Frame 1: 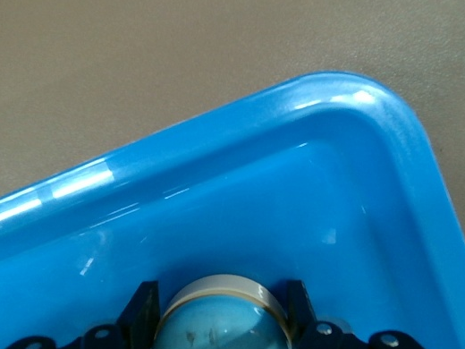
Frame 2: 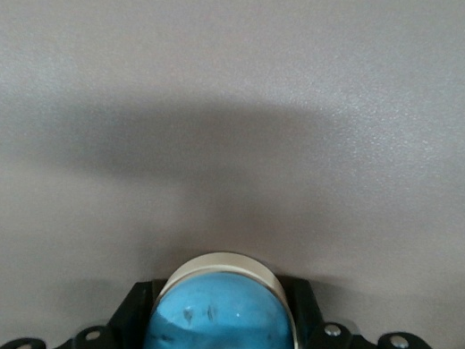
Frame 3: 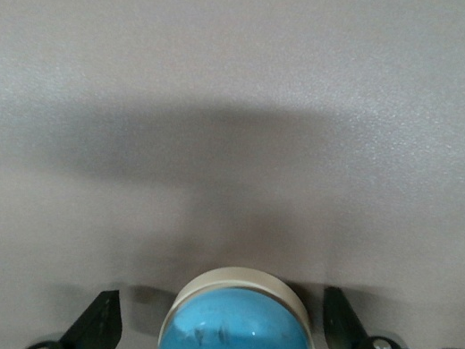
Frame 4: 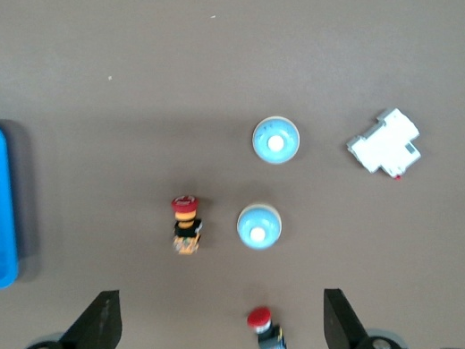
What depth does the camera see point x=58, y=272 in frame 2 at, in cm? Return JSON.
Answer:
{"estimate_cm": 16.0}
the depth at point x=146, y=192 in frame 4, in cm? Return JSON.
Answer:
{"estimate_cm": 52.0}
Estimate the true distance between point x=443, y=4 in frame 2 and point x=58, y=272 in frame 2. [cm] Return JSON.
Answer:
{"estimate_cm": 19.8}
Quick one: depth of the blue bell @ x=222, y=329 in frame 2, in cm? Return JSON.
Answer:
{"estimate_cm": 11.8}
